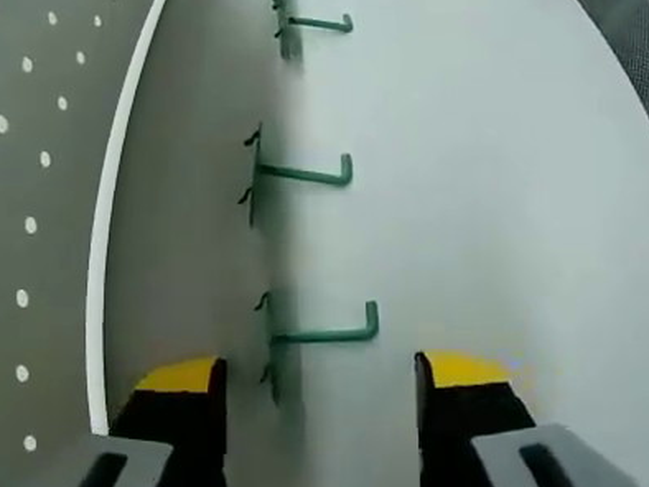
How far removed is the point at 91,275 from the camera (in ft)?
0.422

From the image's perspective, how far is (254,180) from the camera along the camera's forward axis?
0.483ft

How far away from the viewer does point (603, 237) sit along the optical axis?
0.463ft

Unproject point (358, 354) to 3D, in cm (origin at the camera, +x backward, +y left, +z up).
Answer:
(-13.0, -1.3, -4.3)

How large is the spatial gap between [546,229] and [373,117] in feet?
0.329

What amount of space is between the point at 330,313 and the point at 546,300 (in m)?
0.098

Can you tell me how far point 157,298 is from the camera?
0.134 m

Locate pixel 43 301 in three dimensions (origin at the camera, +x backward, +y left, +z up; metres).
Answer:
(-0.094, 0.100, -0.025)

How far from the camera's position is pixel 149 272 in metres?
0.137

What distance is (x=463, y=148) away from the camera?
0.500ft

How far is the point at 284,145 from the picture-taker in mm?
152

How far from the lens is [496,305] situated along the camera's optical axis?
0.134 metres

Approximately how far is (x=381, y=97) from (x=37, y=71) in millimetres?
155

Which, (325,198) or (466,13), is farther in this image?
(466,13)

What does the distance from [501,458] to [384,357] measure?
2.91 inches

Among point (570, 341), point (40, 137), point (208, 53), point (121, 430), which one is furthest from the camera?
point (208, 53)

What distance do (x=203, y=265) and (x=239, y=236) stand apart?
0.020 metres

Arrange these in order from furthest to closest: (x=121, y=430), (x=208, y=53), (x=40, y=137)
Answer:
(x=208, y=53) > (x=40, y=137) > (x=121, y=430)

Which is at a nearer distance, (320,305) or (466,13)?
(320,305)

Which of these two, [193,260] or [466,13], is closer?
[193,260]

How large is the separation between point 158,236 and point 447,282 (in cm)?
12.4

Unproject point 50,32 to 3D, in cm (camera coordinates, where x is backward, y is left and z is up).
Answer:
(-8.4, 10.7, 7.7)

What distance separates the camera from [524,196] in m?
0.146
